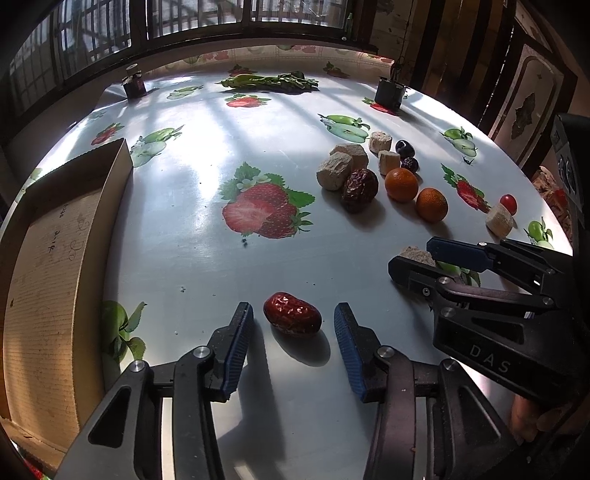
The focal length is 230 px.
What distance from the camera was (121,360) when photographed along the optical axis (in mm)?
97

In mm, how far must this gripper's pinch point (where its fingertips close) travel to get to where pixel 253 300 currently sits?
25

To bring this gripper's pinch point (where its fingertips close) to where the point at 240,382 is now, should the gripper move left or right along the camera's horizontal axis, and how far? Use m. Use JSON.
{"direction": "left", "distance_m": 0.028}

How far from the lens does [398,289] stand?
0.144 meters

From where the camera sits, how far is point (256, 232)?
0.527 feet

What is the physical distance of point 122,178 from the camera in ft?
0.569

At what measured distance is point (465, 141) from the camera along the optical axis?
0.317 metres

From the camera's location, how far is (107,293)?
12.0 cm

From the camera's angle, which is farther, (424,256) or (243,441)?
(424,256)

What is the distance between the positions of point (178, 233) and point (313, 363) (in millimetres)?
130

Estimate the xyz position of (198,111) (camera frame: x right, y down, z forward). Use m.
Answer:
(-0.150, -0.215, 0.285)

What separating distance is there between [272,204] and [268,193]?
0.014m

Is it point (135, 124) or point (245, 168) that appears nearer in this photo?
point (245, 168)

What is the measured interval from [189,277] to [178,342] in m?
0.043

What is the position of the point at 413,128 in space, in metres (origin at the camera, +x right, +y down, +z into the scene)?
(0.213, -0.215, 0.322)

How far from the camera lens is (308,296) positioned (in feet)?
0.447

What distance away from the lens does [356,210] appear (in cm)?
17.7

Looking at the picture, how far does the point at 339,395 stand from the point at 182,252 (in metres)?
0.136

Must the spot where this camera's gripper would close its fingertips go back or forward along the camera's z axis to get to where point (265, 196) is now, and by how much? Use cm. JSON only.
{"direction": "forward", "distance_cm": 5.2}

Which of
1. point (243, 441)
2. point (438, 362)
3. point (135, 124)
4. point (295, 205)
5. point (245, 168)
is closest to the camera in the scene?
point (243, 441)

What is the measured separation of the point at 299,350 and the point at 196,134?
0.266 metres

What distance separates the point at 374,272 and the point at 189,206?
0.497 feet

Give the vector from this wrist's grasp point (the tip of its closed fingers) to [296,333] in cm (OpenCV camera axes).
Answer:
(0.2, 0.9, -2.0)

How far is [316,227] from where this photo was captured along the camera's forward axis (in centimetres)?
16.8

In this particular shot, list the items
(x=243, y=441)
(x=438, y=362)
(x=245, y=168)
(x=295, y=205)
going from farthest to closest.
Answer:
(x=245, y=168) → (x=295, y=205) → (x=438, y=362) → (x=243, y=441)

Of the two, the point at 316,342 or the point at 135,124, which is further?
the point at 135,124

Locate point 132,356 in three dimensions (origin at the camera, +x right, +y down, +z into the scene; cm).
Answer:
(-9.8, 6.6, 10.1)
